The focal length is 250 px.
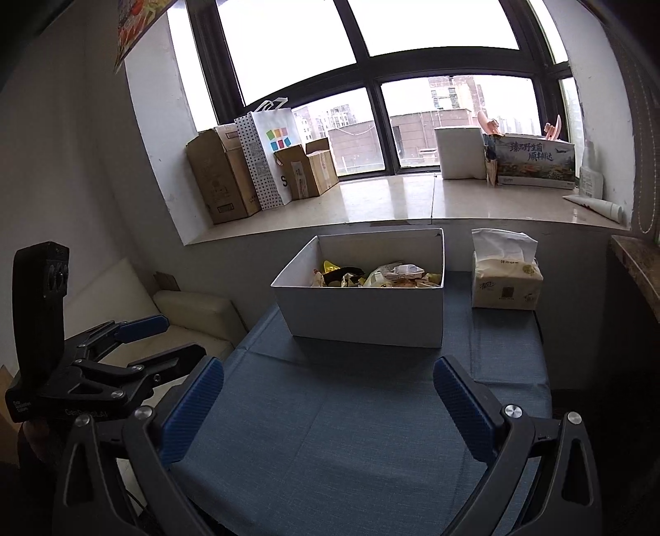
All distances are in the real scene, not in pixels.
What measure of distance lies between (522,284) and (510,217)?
16.5 centimetres

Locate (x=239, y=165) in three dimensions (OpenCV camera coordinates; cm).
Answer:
(-32.6, -46.2, 85.5)

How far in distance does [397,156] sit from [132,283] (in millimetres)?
1436

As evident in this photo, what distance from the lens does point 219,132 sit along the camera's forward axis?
76.0 cm

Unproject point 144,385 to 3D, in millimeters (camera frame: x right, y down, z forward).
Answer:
(-97, 53, 103)

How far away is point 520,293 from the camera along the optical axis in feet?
1.153

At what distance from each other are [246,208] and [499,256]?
2.818 feet

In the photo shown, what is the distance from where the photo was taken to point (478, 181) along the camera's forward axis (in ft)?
2.171

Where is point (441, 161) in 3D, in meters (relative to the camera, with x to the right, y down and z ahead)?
(0.389, -0.414, 0.707)

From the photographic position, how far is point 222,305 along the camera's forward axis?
95.3cm

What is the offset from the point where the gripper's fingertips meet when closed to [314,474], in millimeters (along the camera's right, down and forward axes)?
(-14, 202, 128)

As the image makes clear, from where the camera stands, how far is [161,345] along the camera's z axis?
1.059m

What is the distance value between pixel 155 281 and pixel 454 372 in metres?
1.552

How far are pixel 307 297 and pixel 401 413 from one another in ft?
0.767

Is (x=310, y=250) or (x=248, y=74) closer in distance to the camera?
(x=310, y=250)

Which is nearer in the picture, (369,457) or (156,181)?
(369,457)

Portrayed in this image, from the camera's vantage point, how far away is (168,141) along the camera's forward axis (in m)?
0.770

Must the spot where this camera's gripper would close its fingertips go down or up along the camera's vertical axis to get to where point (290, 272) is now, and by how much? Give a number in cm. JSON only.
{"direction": "up", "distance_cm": 6.2}

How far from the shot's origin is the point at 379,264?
0.560m

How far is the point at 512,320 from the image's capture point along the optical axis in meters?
0.362

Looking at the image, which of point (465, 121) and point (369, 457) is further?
point (465, 121)

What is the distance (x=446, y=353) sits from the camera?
36.2 centimetres

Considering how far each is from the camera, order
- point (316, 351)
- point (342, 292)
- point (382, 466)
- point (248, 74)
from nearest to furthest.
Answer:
point (382, 466) → point (342, 292) → point (316, 351) → point (248, 74)

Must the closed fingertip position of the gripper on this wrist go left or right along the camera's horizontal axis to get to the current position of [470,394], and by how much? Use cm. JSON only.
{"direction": "right", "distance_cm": 5.4}

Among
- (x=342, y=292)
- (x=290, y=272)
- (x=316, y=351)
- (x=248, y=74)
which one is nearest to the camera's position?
(x=342, y=292)

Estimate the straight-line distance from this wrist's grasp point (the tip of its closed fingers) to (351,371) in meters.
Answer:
0.282

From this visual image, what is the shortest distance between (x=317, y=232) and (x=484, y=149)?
60.8cm
